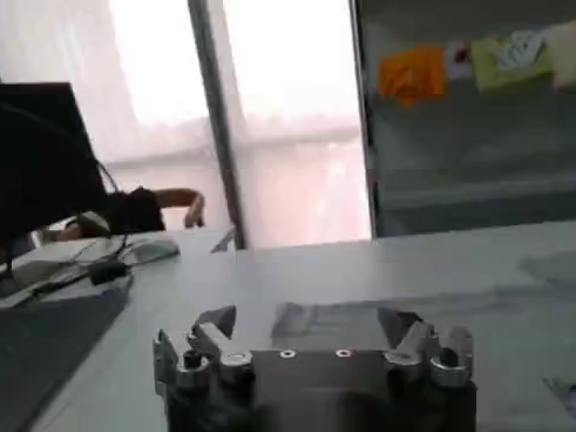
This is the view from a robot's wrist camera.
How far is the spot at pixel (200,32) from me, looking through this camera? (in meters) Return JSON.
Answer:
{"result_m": 1.79}
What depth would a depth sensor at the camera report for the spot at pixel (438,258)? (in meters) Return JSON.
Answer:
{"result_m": 0.61}
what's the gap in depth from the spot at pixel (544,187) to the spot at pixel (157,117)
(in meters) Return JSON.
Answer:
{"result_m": 0.84}
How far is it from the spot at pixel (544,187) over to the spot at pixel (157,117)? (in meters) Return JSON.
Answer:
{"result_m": 1.69}
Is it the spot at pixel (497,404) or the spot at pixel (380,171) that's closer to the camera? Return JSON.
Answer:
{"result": "spot at pixel (497,404)"}
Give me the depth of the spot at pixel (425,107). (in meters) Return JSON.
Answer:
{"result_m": 1.49}
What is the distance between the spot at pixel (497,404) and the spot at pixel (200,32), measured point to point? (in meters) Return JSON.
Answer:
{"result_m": 1.87}
